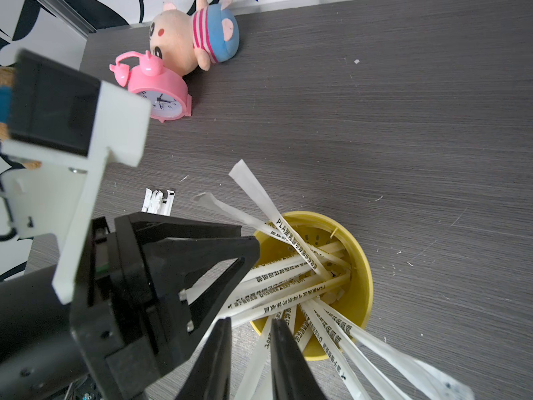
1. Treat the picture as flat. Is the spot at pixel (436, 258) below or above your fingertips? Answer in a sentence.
The spot at pixel (436, 258) appears above the fingertips in the picture.
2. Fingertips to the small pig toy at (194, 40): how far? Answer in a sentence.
The small pig toy at (194, 40) lies roughly 44.2 centimetres from the fingertips.
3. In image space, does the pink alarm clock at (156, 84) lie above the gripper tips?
Yes.
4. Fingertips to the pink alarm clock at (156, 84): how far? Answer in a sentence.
The pink alarm clock at (156, 84) lies roughly 39.5 centimetres from the fingertips.
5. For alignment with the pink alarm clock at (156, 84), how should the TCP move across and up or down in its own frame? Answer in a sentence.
Aligning the claw with the pink alarm clock at (156, 84) in the end effector's frame takes 16.5 centimetres to the left and 8.4 centimetres up.
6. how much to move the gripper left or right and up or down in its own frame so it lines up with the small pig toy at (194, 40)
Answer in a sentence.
The in-plane displacement from the gripper axis to the small pig toy at (194, 40) amounts to 10.9 centimetres to the left and 14.7 centimetres up.
